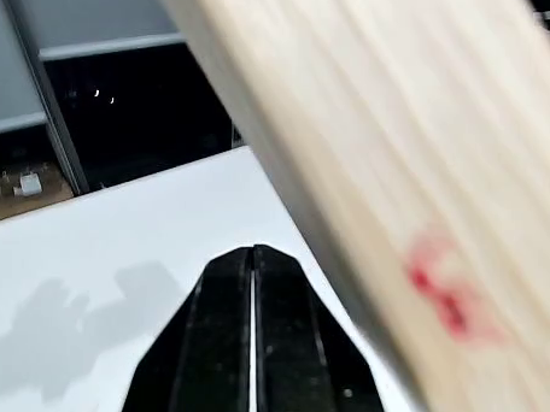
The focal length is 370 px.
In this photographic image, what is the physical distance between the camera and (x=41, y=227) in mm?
398

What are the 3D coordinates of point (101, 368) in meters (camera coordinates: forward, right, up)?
(0.255, -0.127, -0.119)

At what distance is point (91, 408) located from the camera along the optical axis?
230 mm

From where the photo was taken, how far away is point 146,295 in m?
0.312

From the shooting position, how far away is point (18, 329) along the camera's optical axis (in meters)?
0.284

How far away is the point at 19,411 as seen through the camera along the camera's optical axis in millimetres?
229

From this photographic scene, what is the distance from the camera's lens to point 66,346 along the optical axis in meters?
0.270

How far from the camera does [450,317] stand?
0.205 ft

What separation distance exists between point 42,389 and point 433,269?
0.941 ft

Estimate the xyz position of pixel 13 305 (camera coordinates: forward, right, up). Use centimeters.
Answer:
(30.6, -23.1, -8.8)

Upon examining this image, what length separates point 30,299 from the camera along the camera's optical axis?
0.311 metres

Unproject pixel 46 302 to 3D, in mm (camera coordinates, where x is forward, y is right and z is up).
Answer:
(307, -201, -85)

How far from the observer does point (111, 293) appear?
315mm
